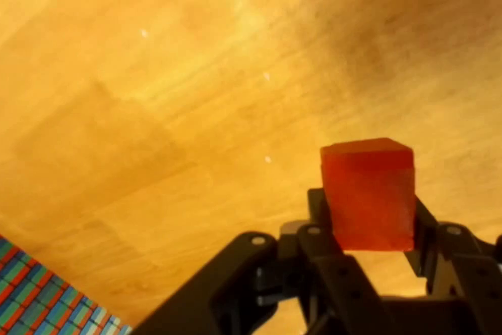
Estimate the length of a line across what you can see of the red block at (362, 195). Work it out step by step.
Actual size ~ 3.3 cm
Opposite edges: (326, 196), (414, 194)
Apparent size = sqrt((414 - 326)**2 + (196 - 194)**2) = 88 px
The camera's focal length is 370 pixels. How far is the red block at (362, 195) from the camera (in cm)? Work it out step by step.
Distance from the camera = focal length * actual size / apparent size = 370 * 3.3 / 88 = 13.9 cm
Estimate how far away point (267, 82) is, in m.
0.27
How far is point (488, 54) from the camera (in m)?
0.24
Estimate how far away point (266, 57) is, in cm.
25.9
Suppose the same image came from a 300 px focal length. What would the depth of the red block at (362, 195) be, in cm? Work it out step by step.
Distance from the camera = focal length * actual size / apparent size = 300 * 3.3 / 88 = 11.2 cm
